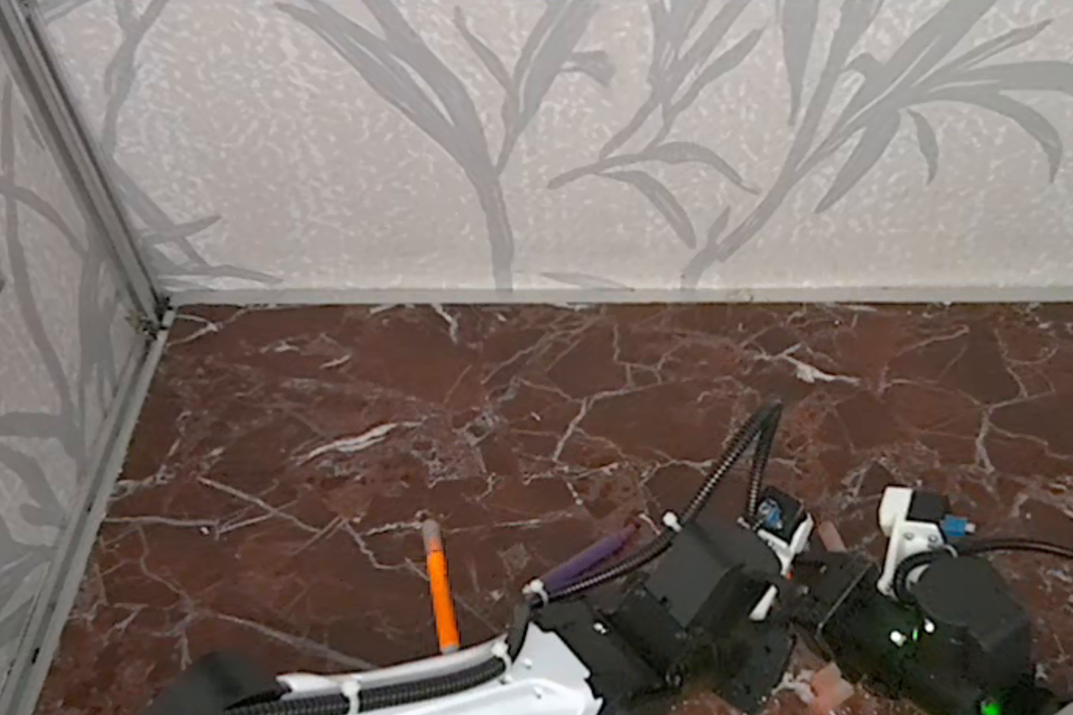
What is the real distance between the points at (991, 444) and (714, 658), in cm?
49.6
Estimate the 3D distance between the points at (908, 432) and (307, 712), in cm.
76.1
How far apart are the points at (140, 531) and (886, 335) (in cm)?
76.3
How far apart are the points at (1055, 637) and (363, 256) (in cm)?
79.1
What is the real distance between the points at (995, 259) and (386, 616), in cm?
74.5
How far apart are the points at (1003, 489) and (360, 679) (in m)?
0.73
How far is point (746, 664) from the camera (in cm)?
78.3
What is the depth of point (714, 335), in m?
1.21
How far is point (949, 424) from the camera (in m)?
1.14
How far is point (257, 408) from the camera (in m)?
1.15
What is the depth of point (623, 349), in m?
1.20
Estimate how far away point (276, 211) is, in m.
1.19
